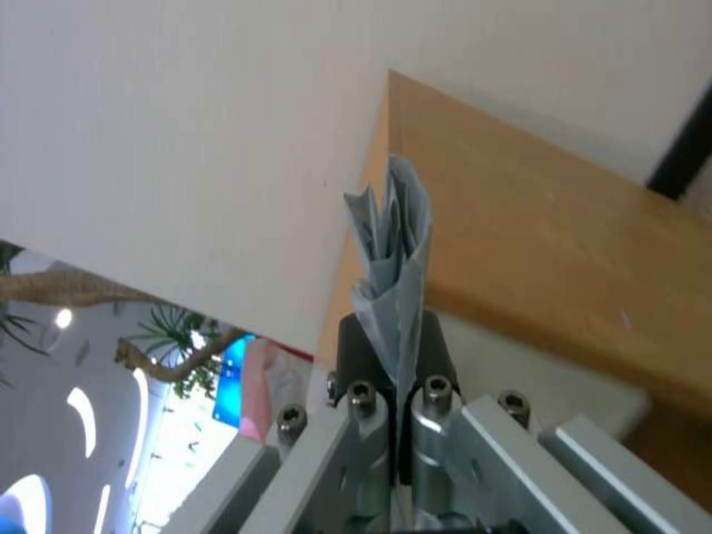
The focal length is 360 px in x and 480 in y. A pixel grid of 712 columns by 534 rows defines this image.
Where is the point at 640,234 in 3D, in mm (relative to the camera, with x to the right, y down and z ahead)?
(276, -24, 349)

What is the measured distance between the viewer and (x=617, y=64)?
486 millimetres

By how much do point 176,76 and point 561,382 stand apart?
54.0cm

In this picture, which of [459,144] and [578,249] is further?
[459,144]

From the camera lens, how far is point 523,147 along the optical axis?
421 mm

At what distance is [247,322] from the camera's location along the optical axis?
0.690m

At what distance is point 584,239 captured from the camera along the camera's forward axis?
0.963 ft

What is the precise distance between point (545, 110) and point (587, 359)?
39.6 centimetres

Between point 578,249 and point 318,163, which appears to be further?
point 318,163

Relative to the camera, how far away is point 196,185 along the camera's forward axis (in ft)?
1.885

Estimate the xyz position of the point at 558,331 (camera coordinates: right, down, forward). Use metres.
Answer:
(0.110, 0.026, 0.197)

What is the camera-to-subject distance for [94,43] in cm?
49.1

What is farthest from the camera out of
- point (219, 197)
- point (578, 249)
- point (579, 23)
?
point (219, 197)

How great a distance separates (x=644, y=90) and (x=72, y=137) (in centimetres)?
83.8

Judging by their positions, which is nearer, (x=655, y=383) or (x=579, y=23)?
(x=655, y=383)

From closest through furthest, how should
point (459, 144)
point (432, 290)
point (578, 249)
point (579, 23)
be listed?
point (432, 290) → point (578, 249) → point (459, 144) → point (579, 23)

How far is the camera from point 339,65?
1.623 ft

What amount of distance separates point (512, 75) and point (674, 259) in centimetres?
26.3

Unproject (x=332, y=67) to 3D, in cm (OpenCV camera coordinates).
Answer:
(-3.3, -20.6, 49.6)

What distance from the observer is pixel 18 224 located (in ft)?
2.056

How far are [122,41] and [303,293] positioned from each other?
0.384 m

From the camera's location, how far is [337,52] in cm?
48.8

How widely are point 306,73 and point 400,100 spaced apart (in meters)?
0.174
